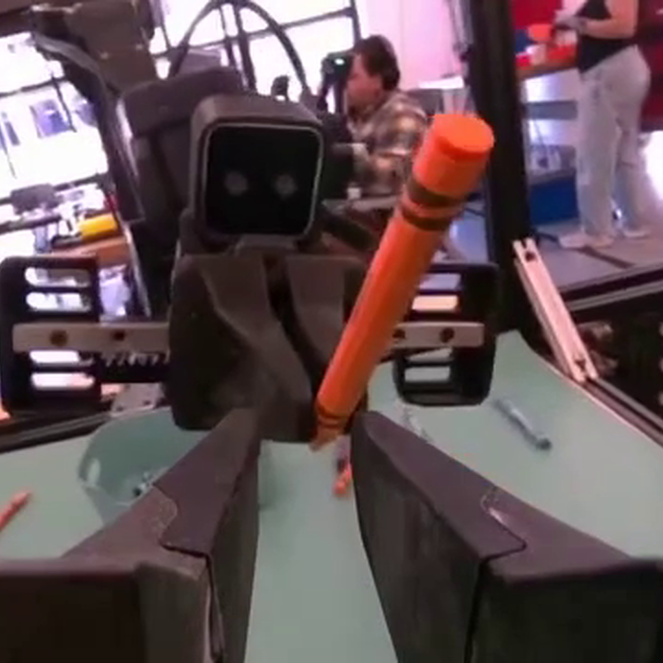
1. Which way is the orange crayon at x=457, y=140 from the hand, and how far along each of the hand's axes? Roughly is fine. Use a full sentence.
Using the gripper's own axes, the move from the fingertips to the orange crayon at x=457, y=140 is 2 centimetres to the right, 5 centimetres up and 2 centimetres back.
